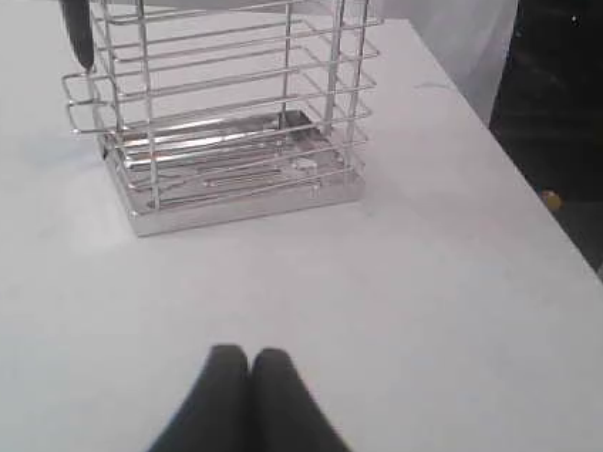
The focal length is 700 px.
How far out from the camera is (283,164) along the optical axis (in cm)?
46.7

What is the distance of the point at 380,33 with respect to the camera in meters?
0.679

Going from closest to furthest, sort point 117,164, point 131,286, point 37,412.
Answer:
1. point 37,412
2. point 131,286
3. point 117,164

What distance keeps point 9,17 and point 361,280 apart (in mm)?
496

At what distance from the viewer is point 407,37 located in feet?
2.211

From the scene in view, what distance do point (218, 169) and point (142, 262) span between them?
9.9cm

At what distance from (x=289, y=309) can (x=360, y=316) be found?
0.036 metres

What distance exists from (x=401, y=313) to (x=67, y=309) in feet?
0.556

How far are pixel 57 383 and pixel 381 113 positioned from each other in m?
0.330

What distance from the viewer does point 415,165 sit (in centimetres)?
48.4

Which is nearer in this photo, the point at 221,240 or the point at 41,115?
the point at 221,240

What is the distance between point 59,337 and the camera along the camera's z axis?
1.094 feet

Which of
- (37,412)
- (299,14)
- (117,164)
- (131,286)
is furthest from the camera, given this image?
(299,14)

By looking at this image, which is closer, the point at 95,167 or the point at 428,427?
the point at 428,427

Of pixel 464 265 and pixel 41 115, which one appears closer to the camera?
pixel 464 265

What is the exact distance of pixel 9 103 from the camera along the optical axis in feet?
1.733

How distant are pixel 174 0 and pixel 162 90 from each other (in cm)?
25.4

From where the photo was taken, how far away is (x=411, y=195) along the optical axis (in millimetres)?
452

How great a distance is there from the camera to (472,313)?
364mm

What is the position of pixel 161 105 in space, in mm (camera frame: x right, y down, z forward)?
(-110, -94, 543)

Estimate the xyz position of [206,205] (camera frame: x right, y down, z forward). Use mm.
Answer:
(-58, -13, 423)

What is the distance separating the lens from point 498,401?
0.318 m

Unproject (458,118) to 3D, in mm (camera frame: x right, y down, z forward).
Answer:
(119, -82, 544)
